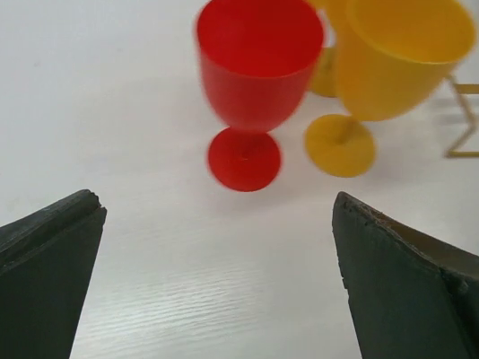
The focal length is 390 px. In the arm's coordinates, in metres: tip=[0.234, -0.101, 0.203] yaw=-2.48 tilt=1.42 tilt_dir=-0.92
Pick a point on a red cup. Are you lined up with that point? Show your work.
Red cup: pixel (257, 23)
Where the gripper would land, going straight down: (211, 294)
Error right in the picture ≈ 0.026 m
Error up in the picture ≈ 0.159 m
Picture right, in the arm's axes = (cos(yaw), sin(yaw)) = (cos(-2.48), sin(-2.48)) = (-0.789, -0.614)
Picture up, in the arm's axes = (-sin(yaw), cos(yaw)) = (0.614, -0.789)
Move = error right * picture right + error up * picture up = 0.026 * (-0.789, -0.614) + 0.159 * (0.614, -0.789) = (0.077, -0.141) m
Goal = tip + move = (0.234, -0.101) + (0.077, -0.141) = (0.311, -0.242) m
Distance to move = sqrt(0.077^2 + (-0.141)^2) = 0.161 m
Lined up (within 0.02 m)? 0.161 >= 0.02, so no
